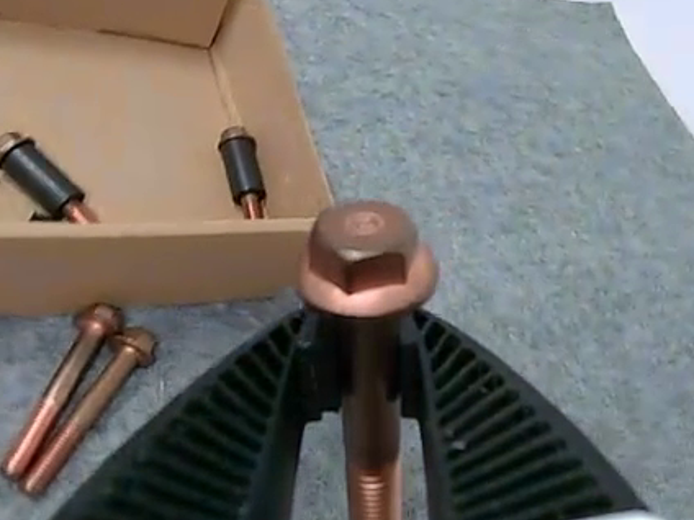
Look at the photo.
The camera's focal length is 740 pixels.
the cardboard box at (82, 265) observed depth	31 centimetres
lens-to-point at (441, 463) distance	9 centimetres
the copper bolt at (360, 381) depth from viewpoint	13 centimetres
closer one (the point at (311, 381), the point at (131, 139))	the point at (311, 381)
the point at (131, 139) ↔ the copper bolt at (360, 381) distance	33 centimetres
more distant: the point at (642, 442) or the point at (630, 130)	the point at (630, 130)
